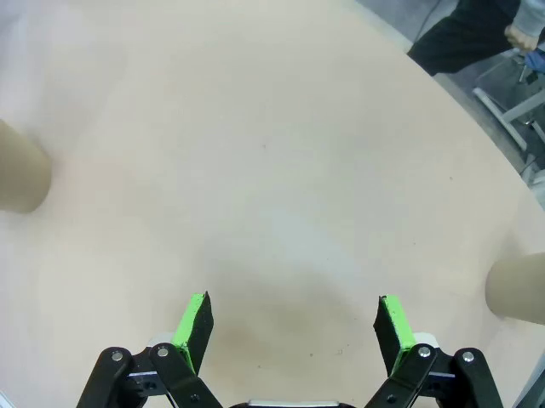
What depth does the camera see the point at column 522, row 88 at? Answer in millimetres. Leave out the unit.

1391

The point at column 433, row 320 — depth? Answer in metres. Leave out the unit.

0.26

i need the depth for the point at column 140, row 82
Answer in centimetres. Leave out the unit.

27

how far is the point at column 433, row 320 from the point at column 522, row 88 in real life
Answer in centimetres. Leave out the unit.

204

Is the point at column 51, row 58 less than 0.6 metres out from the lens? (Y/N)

Y

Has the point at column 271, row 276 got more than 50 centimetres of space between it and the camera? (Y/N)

N

